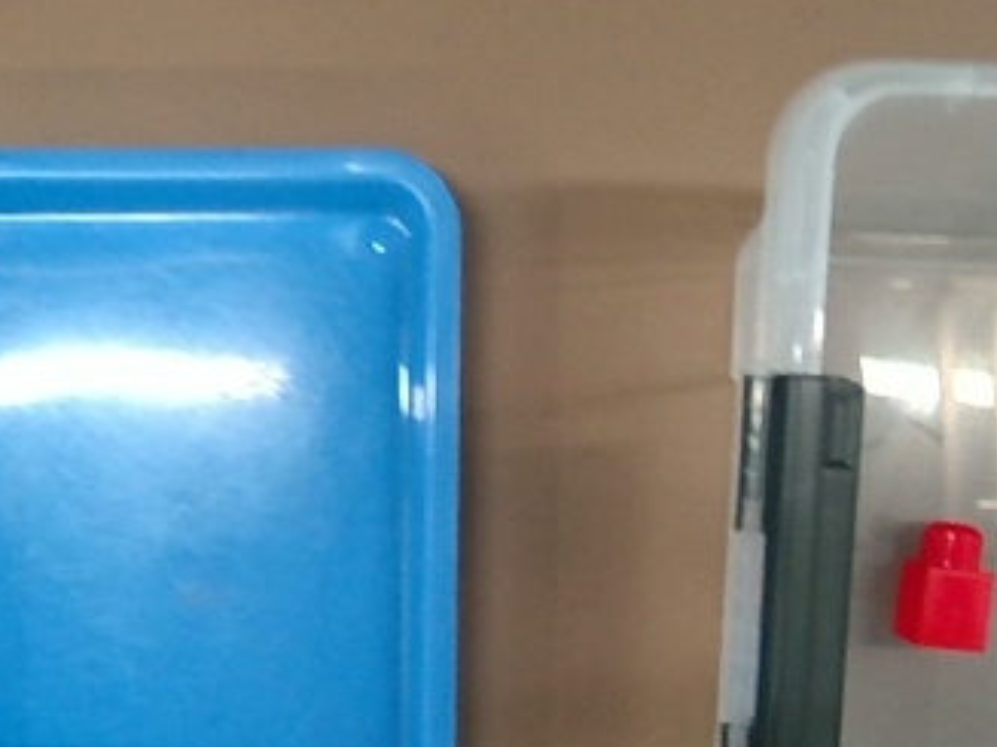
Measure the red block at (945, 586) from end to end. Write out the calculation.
Real span ≈ 5.8 cm
Edge pixels: (940, 651), (951, 523)
Span in pixels = √((951 − 940)² + (651 − 523)²) = 128 px
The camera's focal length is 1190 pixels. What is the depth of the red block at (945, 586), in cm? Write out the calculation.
Distance from the camera = focal length × real span ÷ span in pixels = 1190 × 5.8 ÷ 128 = 53.9 cm
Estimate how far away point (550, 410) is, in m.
0.567
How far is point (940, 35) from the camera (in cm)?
54.8
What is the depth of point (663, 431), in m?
0.566
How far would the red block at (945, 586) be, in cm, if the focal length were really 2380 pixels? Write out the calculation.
Distance from the camera = focal length × real span ÷ span in pixels = 2380 × 5.8 ÷ 128 = 107.8 cm
